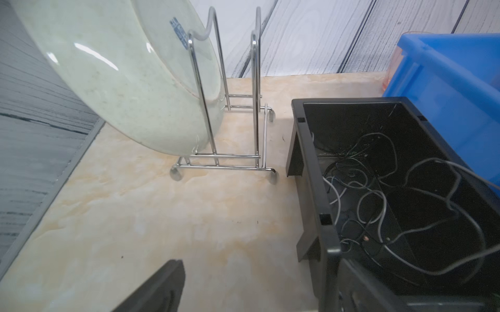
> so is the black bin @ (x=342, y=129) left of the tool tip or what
no
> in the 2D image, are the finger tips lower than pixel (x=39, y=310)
no
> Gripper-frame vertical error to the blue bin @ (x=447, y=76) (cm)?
8.5 centimeters up
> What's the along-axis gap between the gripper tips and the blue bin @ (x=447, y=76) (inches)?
3.8 inches
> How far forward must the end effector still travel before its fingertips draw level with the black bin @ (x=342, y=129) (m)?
0.125 meters
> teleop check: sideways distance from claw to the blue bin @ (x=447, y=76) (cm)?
15.6 centimeters right
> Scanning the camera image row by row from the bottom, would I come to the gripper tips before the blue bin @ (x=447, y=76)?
yes
